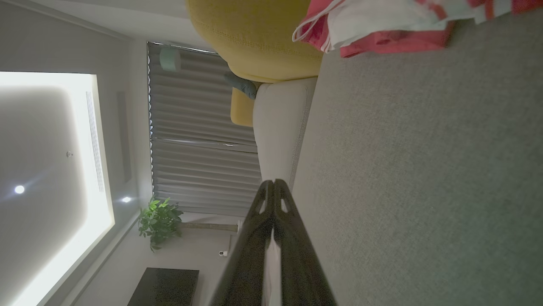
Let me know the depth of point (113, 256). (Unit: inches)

Approx. 120.2in.

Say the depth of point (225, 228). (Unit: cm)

Approx. 378.6cm.

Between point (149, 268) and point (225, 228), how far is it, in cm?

Approx. 129.1cm.

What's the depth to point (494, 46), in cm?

Approx. 10.3cm.

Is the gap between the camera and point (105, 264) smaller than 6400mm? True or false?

True.

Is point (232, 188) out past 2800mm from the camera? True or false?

True.

